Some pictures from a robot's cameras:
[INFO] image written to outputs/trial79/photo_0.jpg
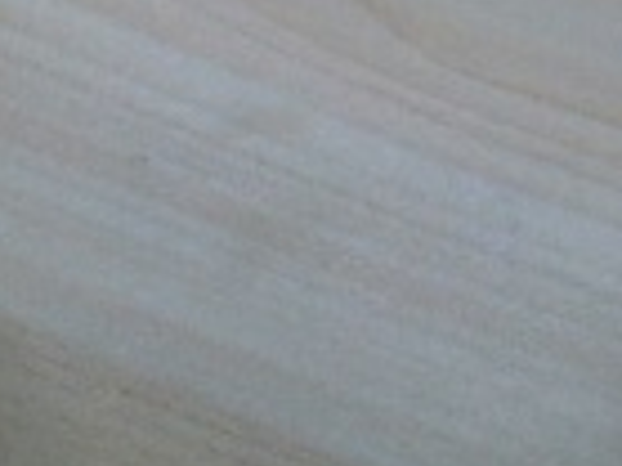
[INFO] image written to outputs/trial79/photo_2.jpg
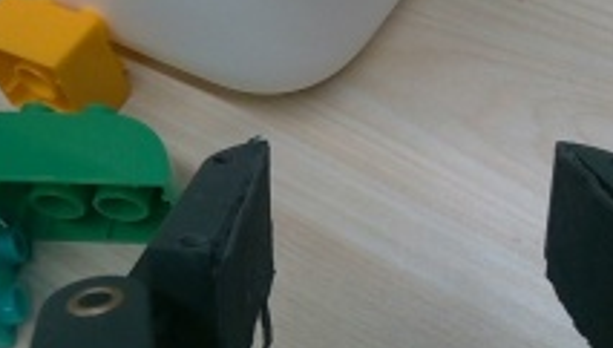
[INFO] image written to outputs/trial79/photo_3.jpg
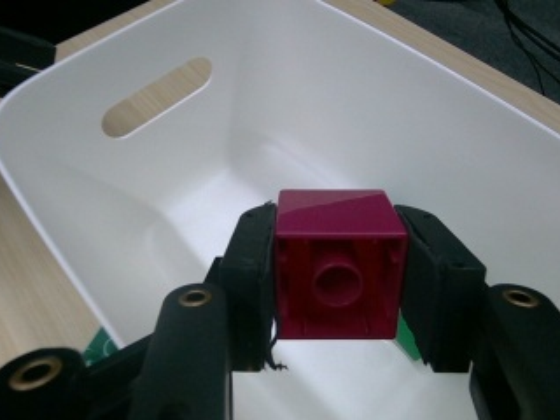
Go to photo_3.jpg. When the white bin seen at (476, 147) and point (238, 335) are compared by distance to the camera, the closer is point (238, 335).
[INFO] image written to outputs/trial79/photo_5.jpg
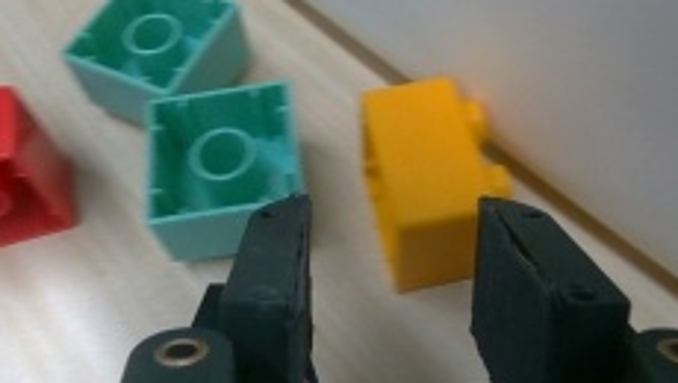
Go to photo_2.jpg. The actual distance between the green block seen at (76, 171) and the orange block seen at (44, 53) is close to 40 mm.
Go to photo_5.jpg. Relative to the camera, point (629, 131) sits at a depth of 107 mm.
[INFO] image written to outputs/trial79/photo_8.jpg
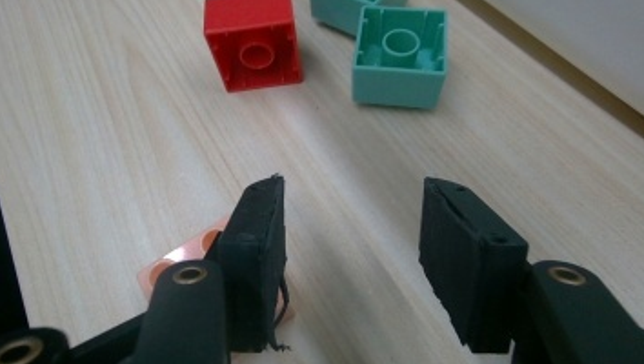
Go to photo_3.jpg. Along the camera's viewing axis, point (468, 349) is 74 mm out.
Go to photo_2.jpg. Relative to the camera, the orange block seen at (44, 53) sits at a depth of 166 mm.
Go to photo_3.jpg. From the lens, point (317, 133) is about 299 mm away.
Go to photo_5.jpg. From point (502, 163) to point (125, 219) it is 91 mm.
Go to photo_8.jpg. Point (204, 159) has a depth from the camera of 148 mm.
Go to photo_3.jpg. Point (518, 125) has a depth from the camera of 169 mm.
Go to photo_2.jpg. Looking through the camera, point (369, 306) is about 156 mm away.
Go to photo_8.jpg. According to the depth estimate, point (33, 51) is 181 mm from the camera.
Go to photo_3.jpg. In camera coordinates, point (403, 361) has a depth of 251 mm.
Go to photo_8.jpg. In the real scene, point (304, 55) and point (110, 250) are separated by 107 mm, point to point.
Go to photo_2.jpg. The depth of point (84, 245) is 170 mm.
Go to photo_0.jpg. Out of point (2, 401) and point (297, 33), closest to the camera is point (2, 401).
